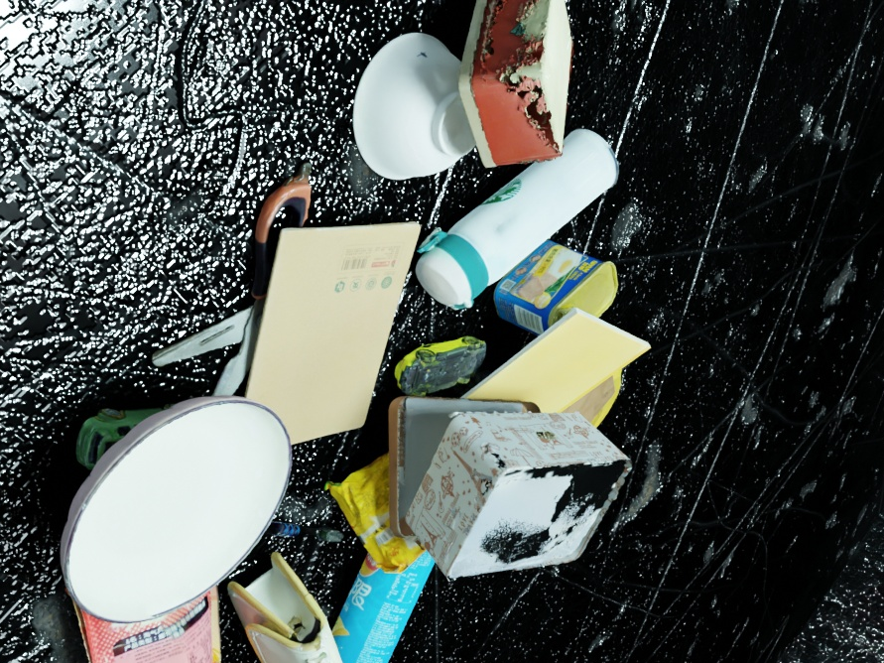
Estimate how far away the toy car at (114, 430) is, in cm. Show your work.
Edges: (88, 469), (163, 408)
Real size across the line of sight ~ 7.1 cm
Apparent size = sqrt((163 - 88)**2 + (469 - 408)**2) = 97 px
Focal length ~ 910 px
Distance = focal length * real size / apparent size = 910 * 7.1 / 97 = 66.6 cm
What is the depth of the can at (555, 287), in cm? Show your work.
Edges: (495, 287), (617, 287)
Real size across the line of sight ~ 12.5 cm
Apparent size = 617 - 495 = 122 px
Distance = focal length * real size / apparent size = 910 * 12.5 / 122 = 93.2 cm
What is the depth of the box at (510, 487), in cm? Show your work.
Edges: (392, 468), (630, 468)
Real size across the line of sight ~ 22.4 cm
Apparent size = 630 - 392 = 238 px
Distance = focal length * real size / apparent size = 910 * 22.4 / 238 = 85.6 cm
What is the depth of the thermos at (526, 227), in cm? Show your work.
Edges: (426, 291), (605, 139)
Real size across the line of sight ~ 22.0 cm
Apparent size = sqrt((605 - 426)**2 + (291 - 139)**2) = 235 px
Distance = focal length * real size / apparent size = 910 * 22.0 / 235 = 85.2 cm
